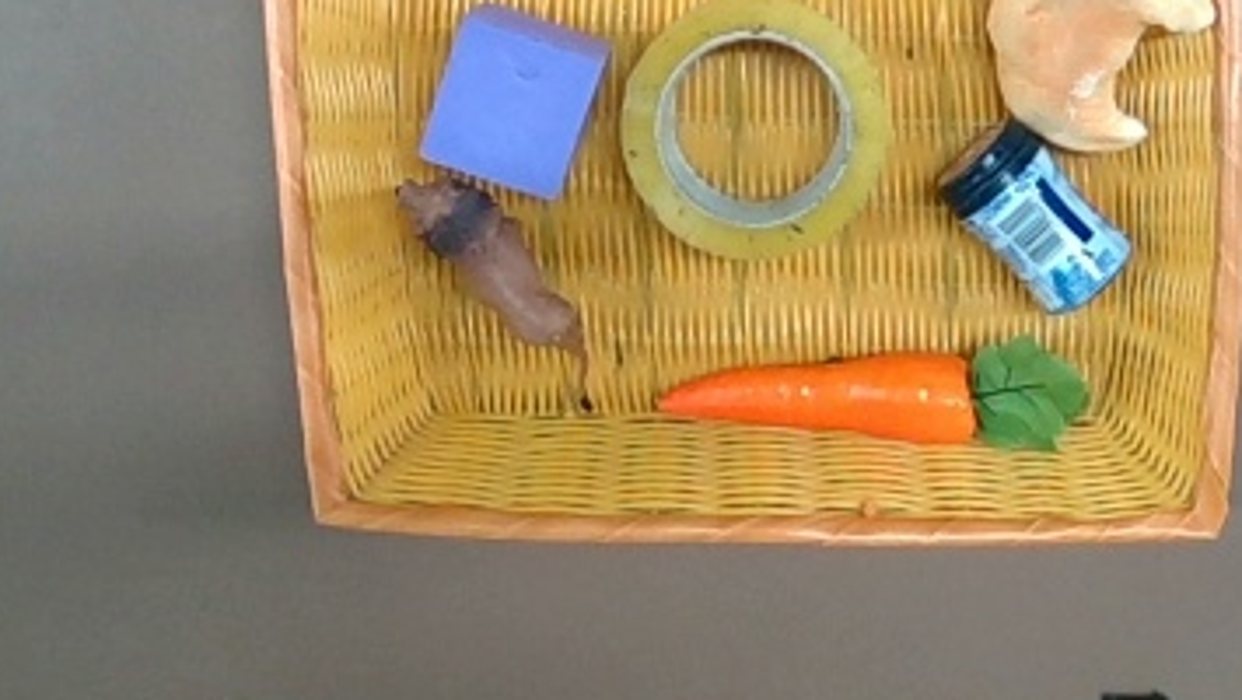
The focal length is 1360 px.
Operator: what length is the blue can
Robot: 0.080 m
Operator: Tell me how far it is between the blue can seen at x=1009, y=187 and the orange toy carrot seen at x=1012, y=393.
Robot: 0.093 m
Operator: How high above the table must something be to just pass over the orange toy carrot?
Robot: 0.039 m
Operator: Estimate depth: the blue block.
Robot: 0.552 m
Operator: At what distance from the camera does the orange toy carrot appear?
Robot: 0.598 m
